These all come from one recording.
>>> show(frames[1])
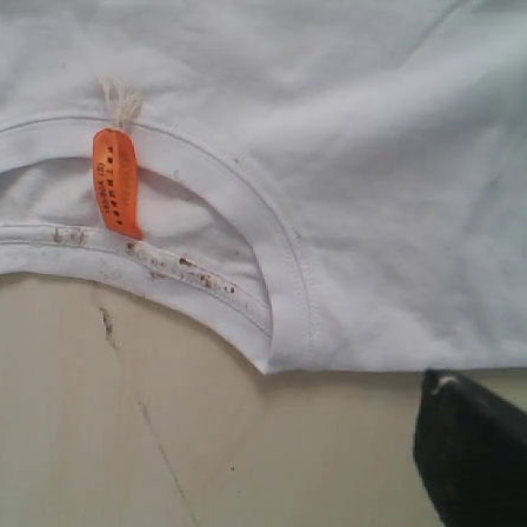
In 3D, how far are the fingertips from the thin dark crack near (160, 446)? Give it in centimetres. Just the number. 17.8
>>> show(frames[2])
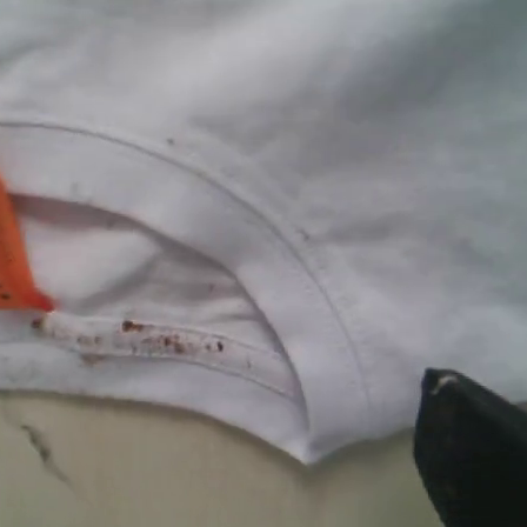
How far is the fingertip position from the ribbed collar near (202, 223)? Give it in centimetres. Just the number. 5.0
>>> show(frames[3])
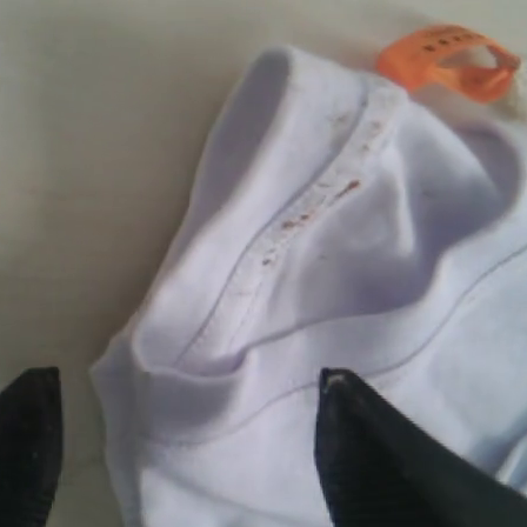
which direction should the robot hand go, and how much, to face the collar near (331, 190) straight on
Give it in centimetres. 3.2 to the right; 3.8 up
